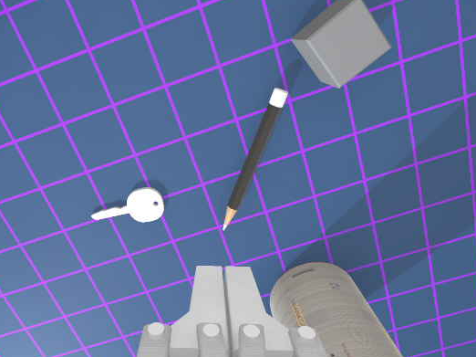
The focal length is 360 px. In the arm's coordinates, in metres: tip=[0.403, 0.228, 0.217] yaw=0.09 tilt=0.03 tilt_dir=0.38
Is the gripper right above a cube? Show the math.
Cube: pixel (341, 41)
Spot straight below the gripper: (205, 160)
Error right in the image: about 0.073 m
Error up in the image: about 0.086 m
Image right, in the arm's axes = (cos(yaw), sin(yaw)) = (cos(0.09), sin(0.09)) = (0.996, 0.090)
Image up, in the arm's axes = (-sin(yaw), cos(yaw)) = (-0.090, 0.996)
Move = error right * image right + error up * image up = 0.073 * (0.996, 0.090) + 0.086 * (-0.090, 0.996) = (0.065, 0.092) m
Goal = tip + move = (0.403, 0.228) + (0.065, 0.092) = (0.468, 0.320) m
Length of the move = sqrt(0.065^2 + 0.092^2) = 0.113 m
Lined up (within 0.02 m)? 0.113 >= 0.02, so no
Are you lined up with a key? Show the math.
Key: pixel (138, 206)
Spot straight below the gripper: (205, 160)
Error right in the image: about -0.052 m
Error up in the image: about -0.038 m
Image right, in the arm's axes = (cos(yaw), sin(yaw)) = (cos(0.09), sin(0.09)) = (0.996, 0.090)
Image up, in the arm's axes = (-sin(yaw), cos(yaw)) = (-0.090, 0.996)
Move = error right * image right + error up * image up = -0.052 * (0.996, 0.090) + (-0.038) * (-0.090, 0.996) = (-0.048, -0.043) m
Goal = tip + move = (0.403, 0.228) + (-0.048, -0.043) = (0.355, 0.185) m
Length of the move = sqrt((-0.048)^2 + (-0.043)^2) = 0.064 m
Lined up (within 0.02 m)? 0.064 >= 0.02, so no
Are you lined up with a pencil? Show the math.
Pencil: pixel (255, 152)
Spot straight below the gripper: (205, 160)
Error right in the image: about 0.035 m
Error up in the image: about 0.010 m
Image right, in the arm's axes = (cos(yaw), sin(yaw)) = (cos(0.09), sin(0.09)) = (0.996, 0.090)
Image up, in the arm's axes = (-sin(yaw), cos(yaw)) = (-0.090, 0.996)
Move = error right * image right + error up * image up = 0.035 * (0.996, 0.090) + 0.010 * (-0.090, 0.996) = (0.034, 0.013) m
Goal = tip + move = (0.403, 0.228) + (0.034, 0.013) = (0.437, 0.241) m
Length of the move = sqrt(0.034^2 + 0.013^2) = 0.036 m
Lined up (within 0.02 m)? 0.036 >= 0.02, so no
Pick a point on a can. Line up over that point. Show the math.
Can: pixel (342, 328)
Spot straight below the gripper: (205, 160)
Error right in the image: about 0.088 m
Error up in the image: about -0.087 m
Image right, in the arm's axes = (cos(yaw), sin(yaw)) = (cos(0.09), sin(0.09)) = (0.996, 0.090)
Image up, in the arm's axes = (-sin(yaw), cos(yaw)) = (-0.090, 0.996)
Move = error right * image right + error up * image up = 0.088 * (0.996, 0.090) + (-0.087) * (-0.090, 0.996) = (0.095, -0.079) m
Goal = tip + move = (0.403, 0.228) + (0.095, -0.079) = (0.498, 0.149) m
Length of the move = sqrt(0.095^2 + (-0.079)^2) = 0.124 m
Already lined up (within 0.02 m)? 0.124 >= 0.02, so no
